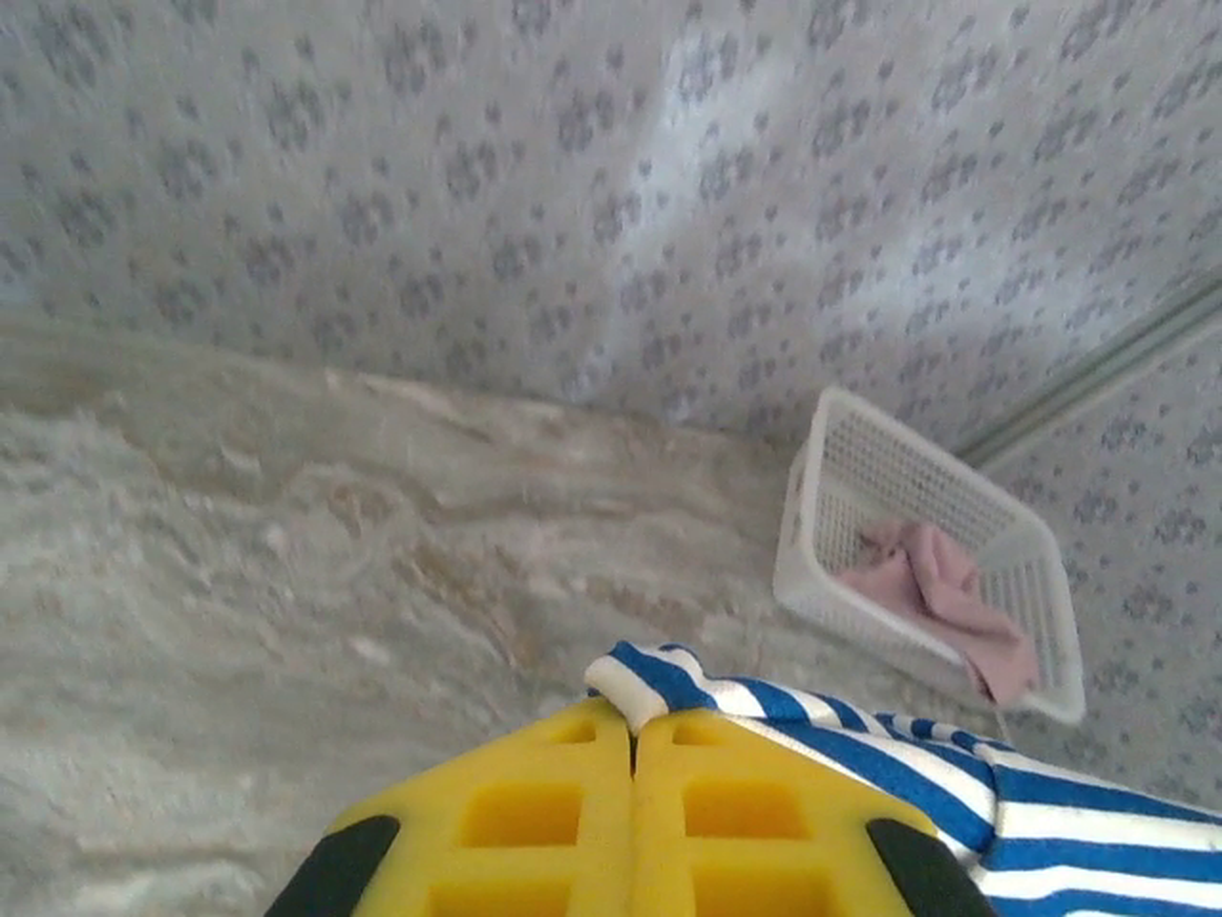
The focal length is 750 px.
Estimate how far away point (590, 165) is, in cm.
53.4
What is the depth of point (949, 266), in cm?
67.8
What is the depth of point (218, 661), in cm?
49.6
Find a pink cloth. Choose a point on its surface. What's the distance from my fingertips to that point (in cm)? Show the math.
Where the fingertips would meet: pixel (630, 741), depth ~ 9.3 cm
Pink cloth: pixel (919, 572), depth ~ 75.6 cm
Forward = object depth - fingertip depth = 75.6 - 9.3 = 66.3 cm
Right of the fingertips ~ 30.1 cm
Down from the fingertips ~ 7.9 cm
Straight-line distance = sqrt(forward**2 + right**2 + down**2) = sqrt(66.3**2 + 30.1**2 + 7.9**2) = 73.2 cm
